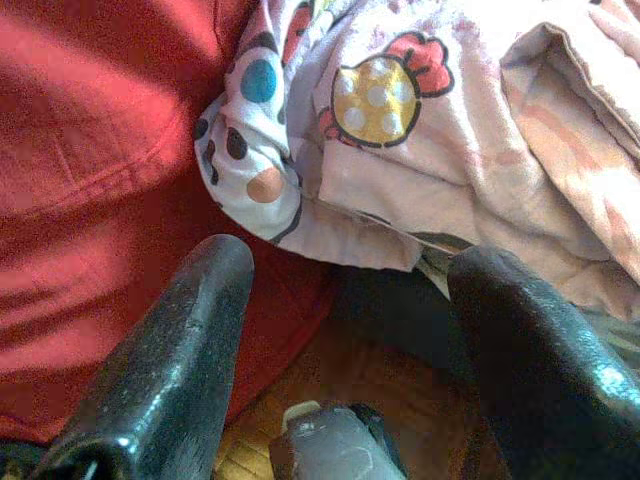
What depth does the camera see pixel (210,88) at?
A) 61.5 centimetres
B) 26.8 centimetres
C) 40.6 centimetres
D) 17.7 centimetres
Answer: B
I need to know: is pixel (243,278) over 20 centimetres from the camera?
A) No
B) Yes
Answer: A
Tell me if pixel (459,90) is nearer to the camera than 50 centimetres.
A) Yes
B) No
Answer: A
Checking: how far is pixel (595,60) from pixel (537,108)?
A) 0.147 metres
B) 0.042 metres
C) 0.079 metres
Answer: B
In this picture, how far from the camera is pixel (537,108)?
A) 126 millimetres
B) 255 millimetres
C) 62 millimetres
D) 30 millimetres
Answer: B
